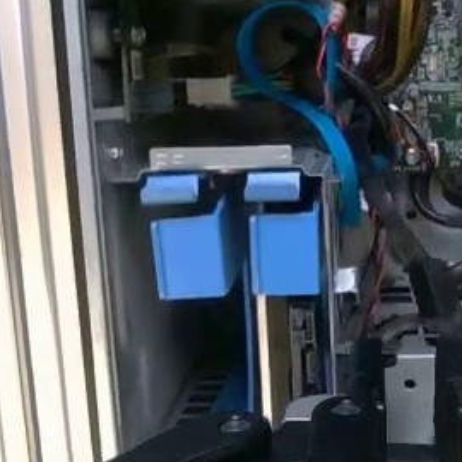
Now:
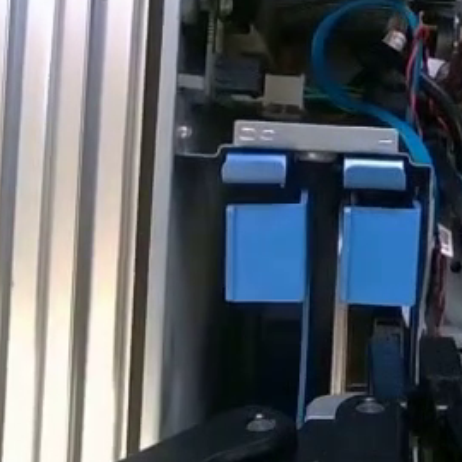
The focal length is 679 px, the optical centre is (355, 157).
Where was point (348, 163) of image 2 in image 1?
[250, 178]
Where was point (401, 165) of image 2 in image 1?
[297, 175]
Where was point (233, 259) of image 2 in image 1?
[162, 264]
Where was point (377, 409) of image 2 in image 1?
on the gripper
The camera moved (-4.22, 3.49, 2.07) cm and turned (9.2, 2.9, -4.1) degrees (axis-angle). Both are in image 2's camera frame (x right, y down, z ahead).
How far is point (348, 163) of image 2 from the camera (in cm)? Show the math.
In image 1: (250, 178)
Lens distortion: small
Without the rotation = (250, 178) rotated by (-9.2, -2.9, 4.1) degrees = (207, 280)
Shift in x = 207 − 348 = -141 px
Pixels from centre = 207 − 355 = -148 px
Depth = (focal length × move right − pixels from centre × move ahead) / shift = (679 × (-4.22) − (-148) × 2.07) / (-141) = (-2865.38 − (-306.36)) / (-141) = -2559.02 / (-141) = 18.1 cm
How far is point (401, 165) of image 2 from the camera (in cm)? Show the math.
In image 1: (297, 175)
Lens distortion: small
Without the rotation = (297, 175) rotated by (-9.2, -2.9, 4.1) degrees = (256, 280)
Shift in x = 256 − 401 = -145 px
Pixels from centre = 256 − 355 = -99 px
Depth = (focal length × move right − pixels from centre × move ahead) / shift = (679 × (-4.22) − (-99) × 2.07) / (-145) = (-2865.38 − (-204.93)) / (-145) = -2660.45 / (-145) = 18.3 cm
